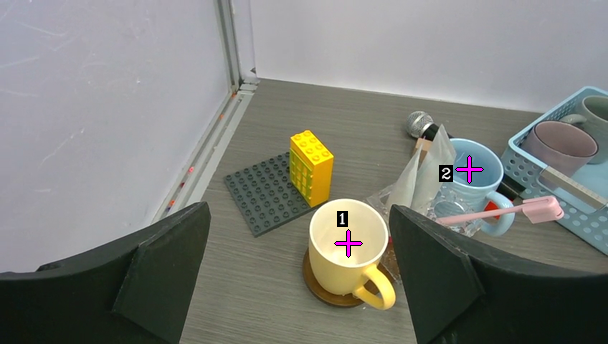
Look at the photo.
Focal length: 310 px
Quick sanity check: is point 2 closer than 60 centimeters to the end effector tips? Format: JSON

{"estimate": true}

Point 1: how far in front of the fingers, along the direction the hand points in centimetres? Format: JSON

{"estimate_cm": 10.1}

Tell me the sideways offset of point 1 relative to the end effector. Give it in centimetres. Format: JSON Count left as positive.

{"left_cm": -5.9}

